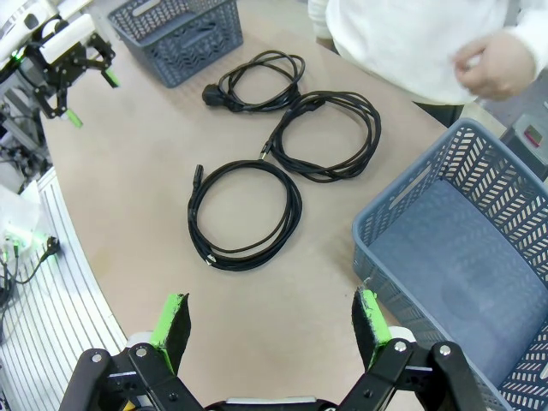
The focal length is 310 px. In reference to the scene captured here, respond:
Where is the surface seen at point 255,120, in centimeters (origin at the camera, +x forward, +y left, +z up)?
(51.3, 3.1, 15.7)

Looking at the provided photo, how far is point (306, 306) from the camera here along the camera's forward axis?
1.241 feet

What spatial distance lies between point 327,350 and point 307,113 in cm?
37.0

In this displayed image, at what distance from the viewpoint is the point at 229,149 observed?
0.495 m

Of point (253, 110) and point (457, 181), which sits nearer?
point (457, 181)

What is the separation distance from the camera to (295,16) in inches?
82.32

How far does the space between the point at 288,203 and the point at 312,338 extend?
0.183 m

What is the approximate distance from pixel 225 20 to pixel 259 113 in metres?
0.226

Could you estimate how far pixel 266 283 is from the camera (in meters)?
0.398

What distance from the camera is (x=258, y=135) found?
498mm

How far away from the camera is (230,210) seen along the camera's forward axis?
1.473 ft

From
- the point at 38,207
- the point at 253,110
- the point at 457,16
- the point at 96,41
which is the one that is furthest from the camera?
the point at 38,207

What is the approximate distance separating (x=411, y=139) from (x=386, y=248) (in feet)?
0.627

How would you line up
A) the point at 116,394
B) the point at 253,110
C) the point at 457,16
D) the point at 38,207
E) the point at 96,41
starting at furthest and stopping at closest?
the point at 38,207 > the point at 253,110 > the point at 96,41 > the point at 457,16 > the point at 116,394

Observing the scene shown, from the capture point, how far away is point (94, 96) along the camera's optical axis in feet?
2.076

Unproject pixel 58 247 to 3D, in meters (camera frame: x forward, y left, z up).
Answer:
(0.630, 0.529, -0.088)

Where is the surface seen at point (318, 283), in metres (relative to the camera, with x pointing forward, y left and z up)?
(0.388, -0.057, -0.092)

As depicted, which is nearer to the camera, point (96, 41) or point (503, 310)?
point (503, 310)

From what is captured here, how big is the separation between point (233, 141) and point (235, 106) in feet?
0.224

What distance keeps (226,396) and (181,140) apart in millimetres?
414

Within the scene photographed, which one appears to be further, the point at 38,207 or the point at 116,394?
the point at 38,207

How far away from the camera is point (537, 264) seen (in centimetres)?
32.3

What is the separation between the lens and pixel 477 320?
328mm
